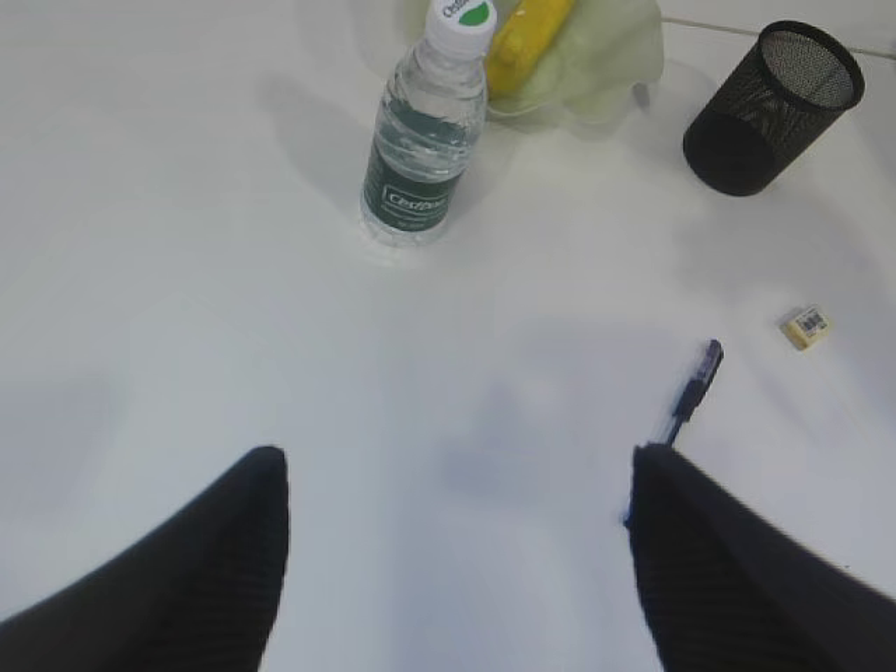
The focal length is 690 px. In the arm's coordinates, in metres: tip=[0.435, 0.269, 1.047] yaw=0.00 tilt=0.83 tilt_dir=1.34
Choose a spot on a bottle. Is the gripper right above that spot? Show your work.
Bottle: at (430, 118)
Spot straight below the gripper: (323, 587)
Error right in the image ~ 0.026 m
Error up in the image ~ 0.221 m
Image right, in the arm's axes = (cos(yaw), sin(yaw)) = (cos(0.00), sin(0.00)) = (1.000, 0.000)
Image up, in the arm's axes = (-sin(yaw), cos(yaw)) = (0.000, 1.000)
Move = error right * image right + error up * image up = 0.026 * (1.000, 0.000) + 0.221 * (0.000, 1.000) = (0.026, 0.221) m
Target = tip + move = (0.435, 0.269) + (0.026, 0.221) = (0.461, 0.490) m
Distance to move = sqrt(0.026**2 + 0.221**2) = 0.223 m
Lined up (within 0.02 m)? 0.223 >= 0.02, so no
